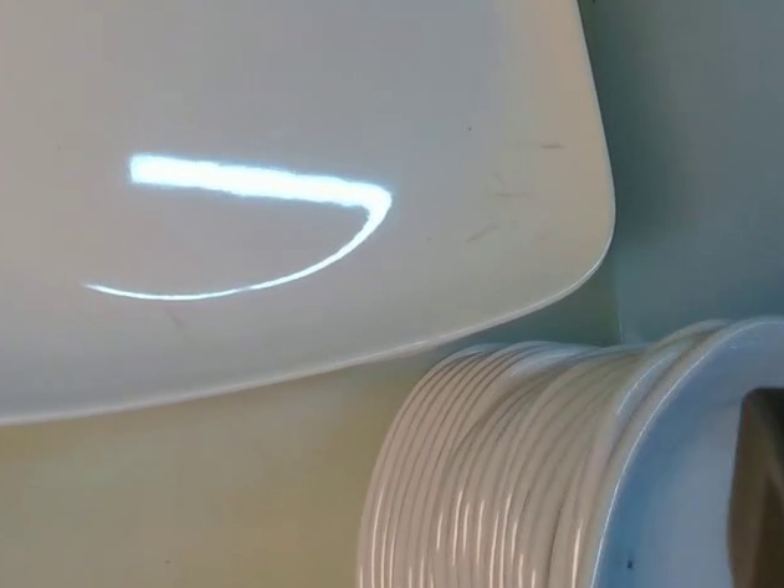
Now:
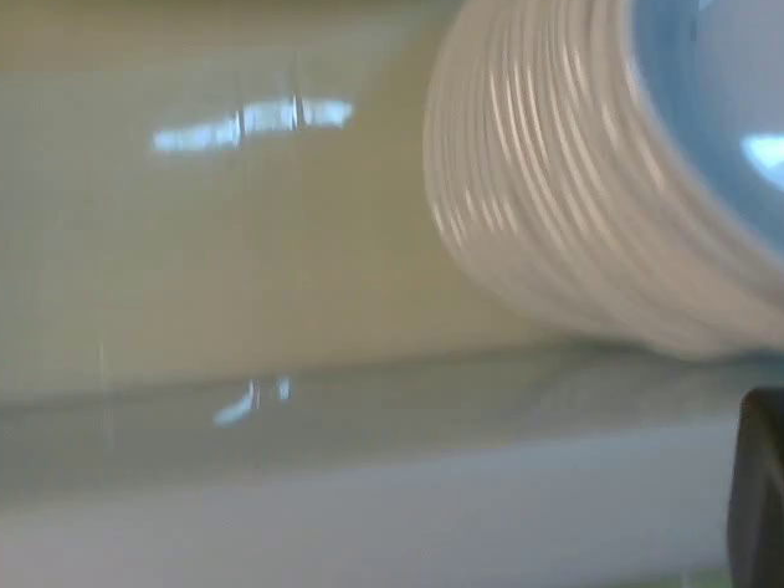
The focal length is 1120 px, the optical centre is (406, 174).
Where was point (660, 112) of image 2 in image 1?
out of view
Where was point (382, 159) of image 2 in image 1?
[314, 534]
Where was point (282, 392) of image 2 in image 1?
out of view
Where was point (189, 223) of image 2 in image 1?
out of view
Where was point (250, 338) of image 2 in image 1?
out of view
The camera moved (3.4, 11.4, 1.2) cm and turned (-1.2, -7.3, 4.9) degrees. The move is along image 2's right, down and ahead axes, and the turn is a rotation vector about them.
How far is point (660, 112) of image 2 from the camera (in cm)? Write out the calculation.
Match in image 1: out of view, so can't triangulate
Estimated depth ≈ 22.4 cm
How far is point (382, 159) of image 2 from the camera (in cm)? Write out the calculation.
Match in image 1: (314, 534)
Lens distortion: small
Without the rotation = (314, 534) rotated by (1.2, 7.3, -4.9) degrees = (487, 508)
Disparity in y = 508 − 159 = 349 px
Pixels from centre = 508 − 174 = 334 px
Depth = (focal length × move down − pixels from centre × move ahead) ÷ disparity = (1120 × 11.4 − 334 × 1.2) ÷ 349 = (12768 − 400.8) ÷ 349 = 12367.2 ÷ 349 = 35.4 cm
